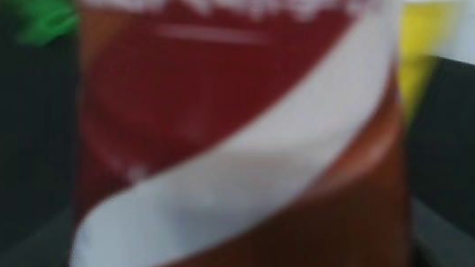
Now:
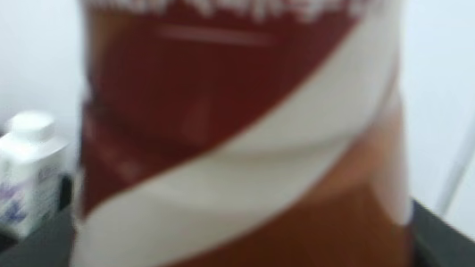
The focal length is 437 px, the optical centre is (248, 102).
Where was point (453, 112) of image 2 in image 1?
out of view
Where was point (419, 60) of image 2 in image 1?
out of view
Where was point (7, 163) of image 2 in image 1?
out of view
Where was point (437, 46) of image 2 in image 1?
out of view
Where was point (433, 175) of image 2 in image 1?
out of view
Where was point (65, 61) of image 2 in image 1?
out of view
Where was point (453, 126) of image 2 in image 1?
out of view
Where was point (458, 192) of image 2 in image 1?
out of view
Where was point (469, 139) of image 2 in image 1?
out of view
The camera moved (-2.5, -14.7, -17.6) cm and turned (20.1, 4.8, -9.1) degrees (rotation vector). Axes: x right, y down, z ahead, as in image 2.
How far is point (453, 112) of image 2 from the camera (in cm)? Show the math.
Same point in image 1: out of view, so can't triangulate
Depth by eye ≈ 44.7 cm
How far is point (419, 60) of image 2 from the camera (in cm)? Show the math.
Same point in image 1: out of view, so can't triangulate
Depth by eye ≈ 44.2 cm
